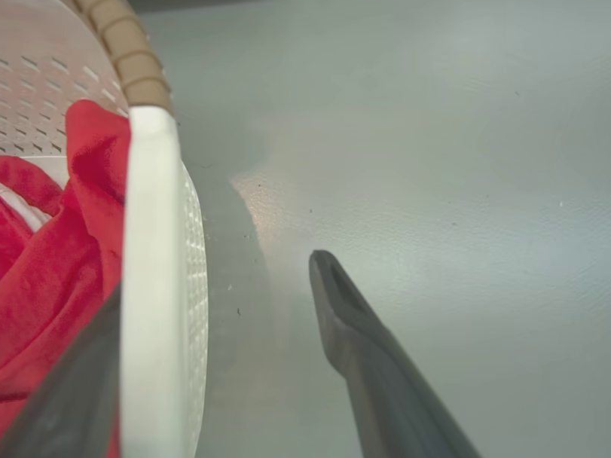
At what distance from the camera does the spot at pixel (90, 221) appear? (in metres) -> That's 0.146 m.
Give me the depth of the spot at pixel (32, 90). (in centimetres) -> About 14.1 cm from the camera.
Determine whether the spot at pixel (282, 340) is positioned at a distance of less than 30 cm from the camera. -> yes
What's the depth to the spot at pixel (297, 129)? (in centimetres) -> The camera is 23.1 cm from the spot at pixel (297, 129).
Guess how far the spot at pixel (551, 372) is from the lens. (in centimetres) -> The depth is 21.5 cm.
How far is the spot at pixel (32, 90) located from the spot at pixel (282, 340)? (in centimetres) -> Roughly 17.3 cm in a straight line.
